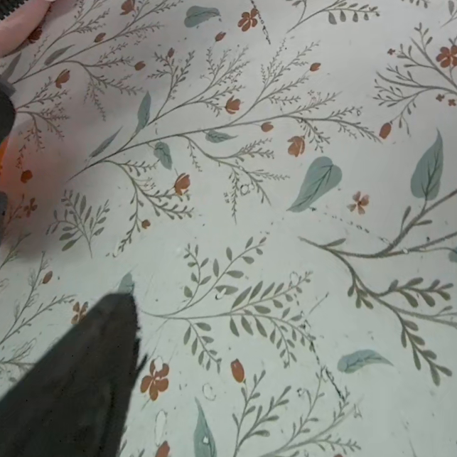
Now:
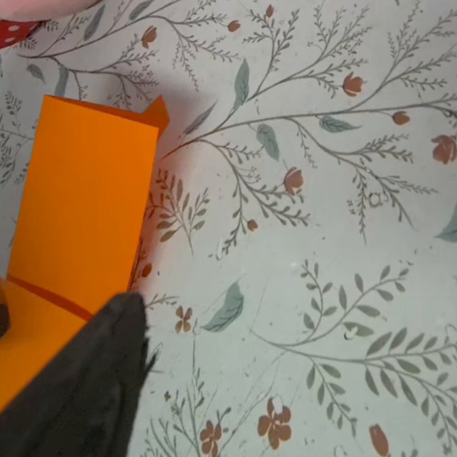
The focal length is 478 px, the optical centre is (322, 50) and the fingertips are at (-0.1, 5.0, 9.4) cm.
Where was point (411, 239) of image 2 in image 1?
[269, 215]
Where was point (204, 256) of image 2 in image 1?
[102, 256]
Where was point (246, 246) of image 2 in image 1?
[139, 241]
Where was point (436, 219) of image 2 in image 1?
[287, 197]
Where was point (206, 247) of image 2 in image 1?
[104, 248]
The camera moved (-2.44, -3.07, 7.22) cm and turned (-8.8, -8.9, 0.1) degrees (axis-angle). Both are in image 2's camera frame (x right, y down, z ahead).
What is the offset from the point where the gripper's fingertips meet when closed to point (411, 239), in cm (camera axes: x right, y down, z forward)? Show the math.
Match in image 1: (269, 215)
Lens distortion: small
Without the rotation = (269, 215) rotated by (8.8, 8.9, -0.1) degrees = (344, 136)
Parallax in y = 136 - 239 = -103 px
Pixels from centre = 136 - 50 = 86 px
Depth = (focal length * move down - pixels from centre * move ahead) / parallax = (478 * (-3.07) - 86 * 7.22) / (-103) = (-1467.46 - 620.92) / (-103) = -2088.38 / (-103) = 20.3 cm
Right of the camera ≈ 3.8 cm
Down from the camera ≈ 7.5 cm
Offset = (right, down, depth) - fingertips = (3.8, 7.5, 20.3) - (-0.1, 5.0, 9.4) = (3.9, 2.5, 10.9) cm
Would the fingertips close on that exact spot? no
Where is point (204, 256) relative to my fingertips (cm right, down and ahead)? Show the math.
Match in image 1: (102, 256)
Lens distortion: small
Without the rotation = (102, 256) rotated by (8.8, 8.9, -0.1) degrees = (195, 165)
Parallax in y = 165 - 256 = -91 px
Pixels from centre = 165 - 50 = 115 px
Depth = (focal length * move down - pixels from centre * move ahead) / parallax = (478 * (-3.07) - 115 * 7.22) / (-91) = (-1467.46 - 830.3) / (-91) = -2297.76 / (-91) = 25.3 cm
Right of the camera ≈ -6.3 cm
Down from the camera ≈ 10.2 cm
Offset = (right, down, depth) - fingertips = (-6.3, 10.2, 25.3) - (-0.1, 5.0, 9.4) = (-6.2, 5.2, 15.9) cm
Would the fingertips close on that exact spot? no
